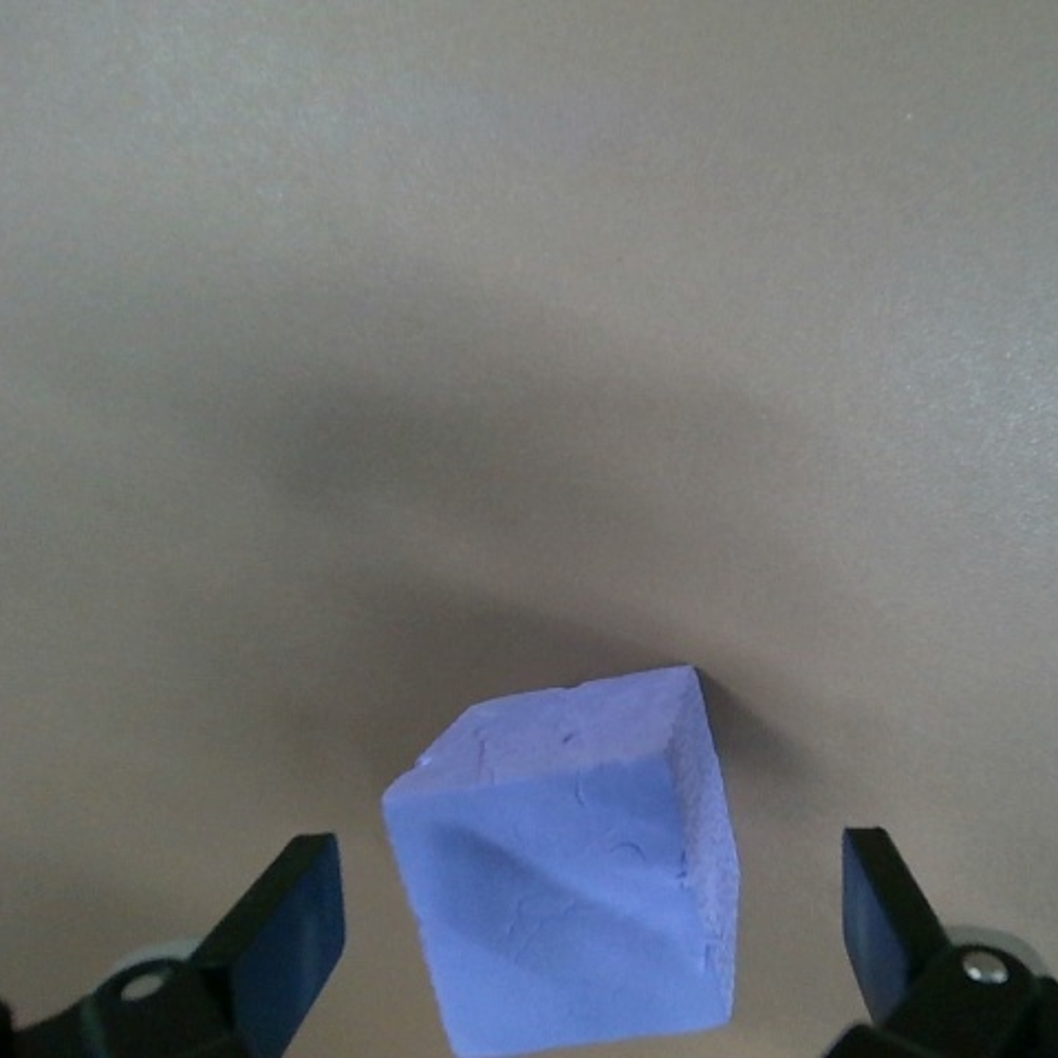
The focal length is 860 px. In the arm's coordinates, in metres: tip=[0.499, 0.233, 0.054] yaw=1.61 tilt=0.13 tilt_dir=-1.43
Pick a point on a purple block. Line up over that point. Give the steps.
Purple block: at (560, 832)
Going straight down, the gripper lands at: (595, 842)
Gap right in the picture ≈ -0.003 m
Gap up in the picture ≈ 0.009 m
Picture right, in the arm's axes = (cos(yaw), sin(yaw)) = (cos(1.61), sin(1.61)) = (-0.039, 0.999)
Picture up, in the arm's axes = (-sin(yaw), cos(yaw)) = (-0.999, -0.039)
Move = gap right × picture right + gap up × picture up = -0.003 × (-0.039, 0.999) + 0.009 × (-0.999, -0.039) = (-0.009, -0.003) m
Target = tip + move = (0.499, 0.233) + (-0.009, -0.003) = (0.490, 0.230) m
Length of the move = √((-0.009)² + (-0.003)²) = 0.009 m
Lined up to begin with (within 0.02 m)? 0.009 < 0.02, so yes
